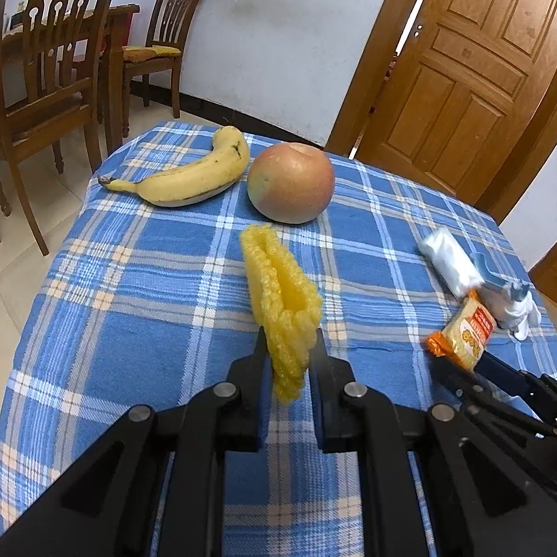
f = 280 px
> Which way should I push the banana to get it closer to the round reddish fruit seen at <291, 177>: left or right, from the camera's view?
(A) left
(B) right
(B)
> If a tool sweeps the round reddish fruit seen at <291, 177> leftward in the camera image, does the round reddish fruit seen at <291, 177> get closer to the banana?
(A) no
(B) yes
(B)
